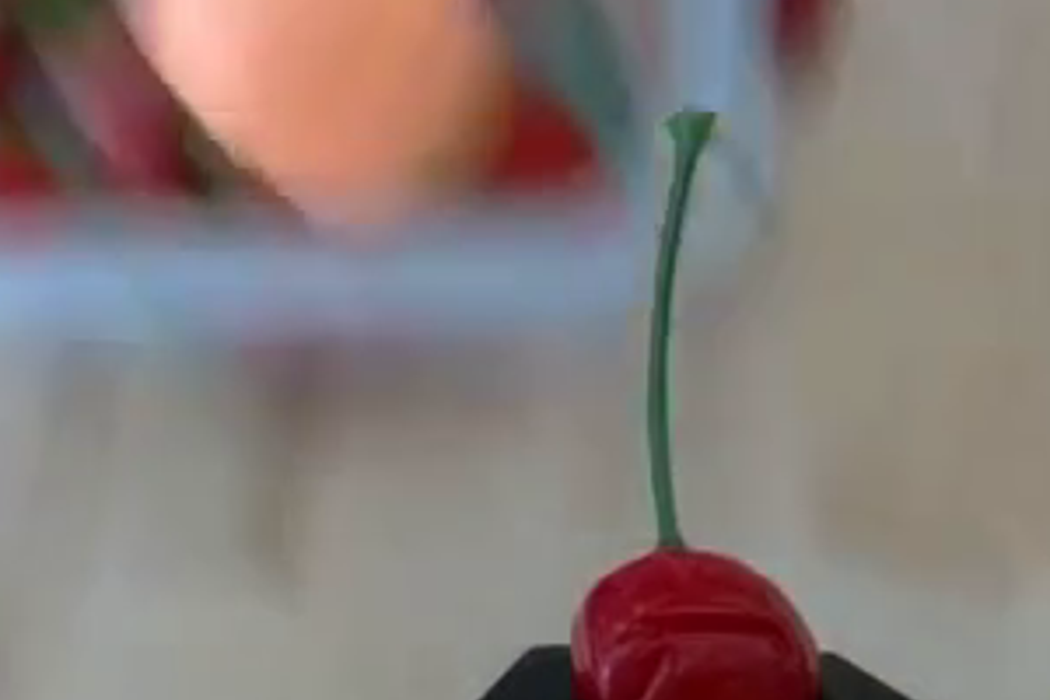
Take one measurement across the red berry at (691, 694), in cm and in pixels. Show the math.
Real size ≈ 2.0 cm
Edge pixels: (579, 694), (817, 694)
Size in pixels = 817 - 579 = 238 px
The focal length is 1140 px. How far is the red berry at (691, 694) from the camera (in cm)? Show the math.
Depth = focal length * real size / size in pixels = 1140 * 2.0 / 238 = 9.6 cm
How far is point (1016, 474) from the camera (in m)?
0.191
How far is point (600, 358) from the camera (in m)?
0.203
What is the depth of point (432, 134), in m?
0.162
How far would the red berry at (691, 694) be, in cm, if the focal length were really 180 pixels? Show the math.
Depth = focal length * real size / size in pixels = 180 * 2.0 / 238 = 1.5 cm
